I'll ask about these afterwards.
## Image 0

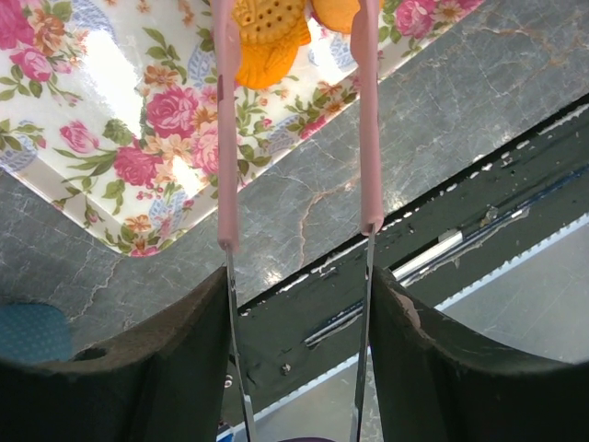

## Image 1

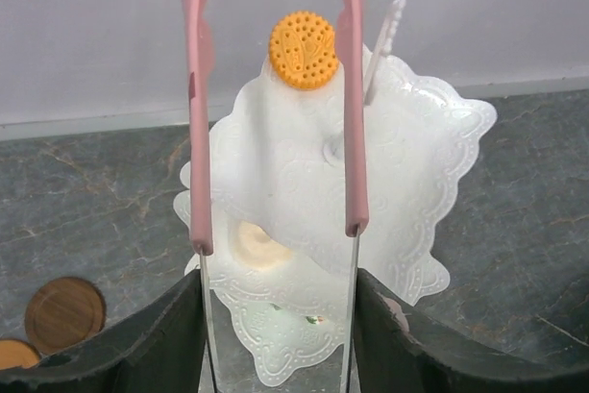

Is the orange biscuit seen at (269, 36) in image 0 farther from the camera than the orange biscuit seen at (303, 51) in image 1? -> no
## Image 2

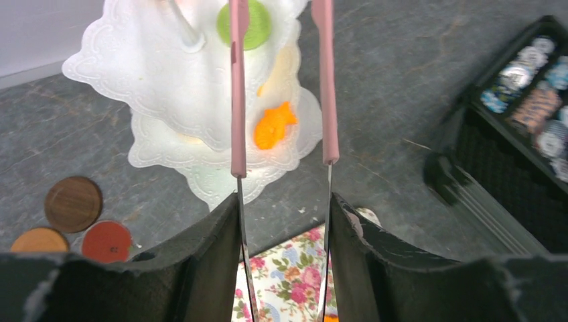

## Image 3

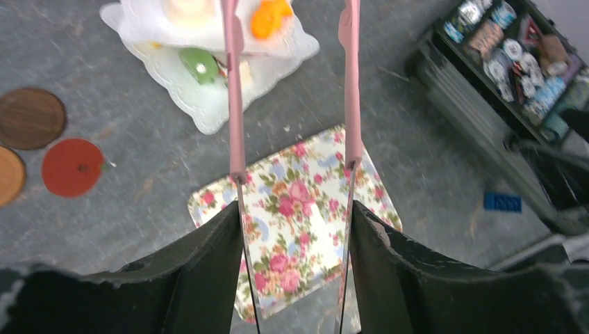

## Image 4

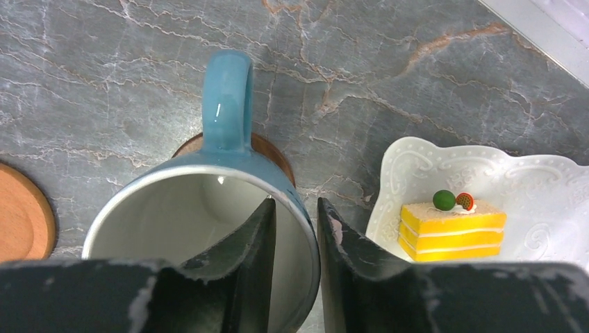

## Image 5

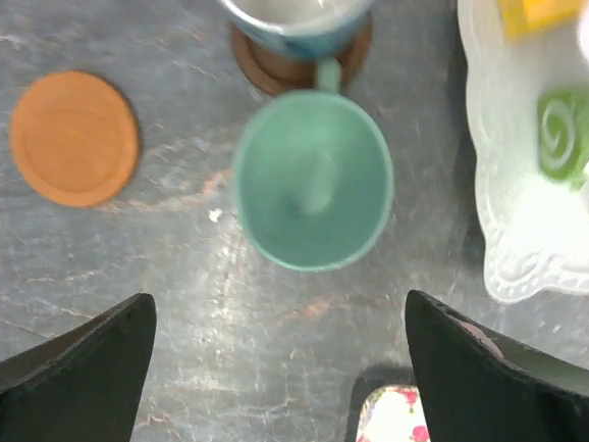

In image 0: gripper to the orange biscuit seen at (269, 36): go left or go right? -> left
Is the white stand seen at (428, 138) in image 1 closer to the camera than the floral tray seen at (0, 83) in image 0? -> no
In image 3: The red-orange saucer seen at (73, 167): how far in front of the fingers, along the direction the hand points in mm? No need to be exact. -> 194 mm
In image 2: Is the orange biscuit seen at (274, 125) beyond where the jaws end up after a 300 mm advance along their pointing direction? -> no
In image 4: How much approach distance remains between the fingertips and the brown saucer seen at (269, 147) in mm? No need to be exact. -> 61 mm
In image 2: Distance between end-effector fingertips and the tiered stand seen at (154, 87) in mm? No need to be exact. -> 151 mm
